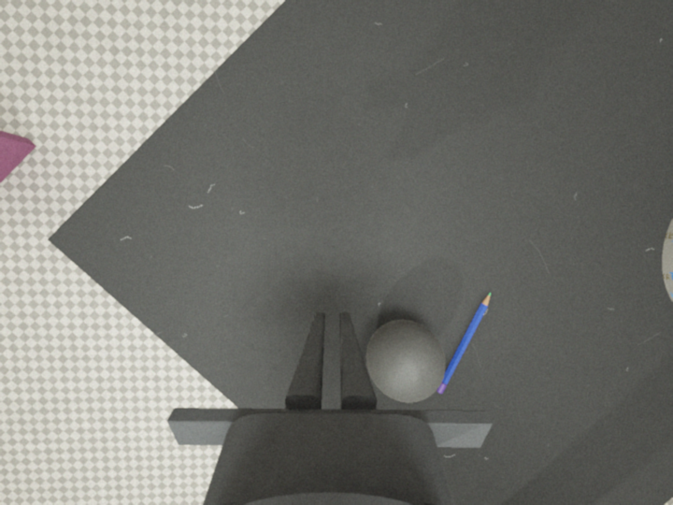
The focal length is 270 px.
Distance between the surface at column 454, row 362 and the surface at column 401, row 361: 10 centimetres
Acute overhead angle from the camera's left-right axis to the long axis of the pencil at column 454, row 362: 65°
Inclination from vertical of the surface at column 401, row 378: 68°
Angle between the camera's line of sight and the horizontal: 83°
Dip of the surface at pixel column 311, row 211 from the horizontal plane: 0°
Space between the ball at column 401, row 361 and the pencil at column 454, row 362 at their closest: 4 centimetres
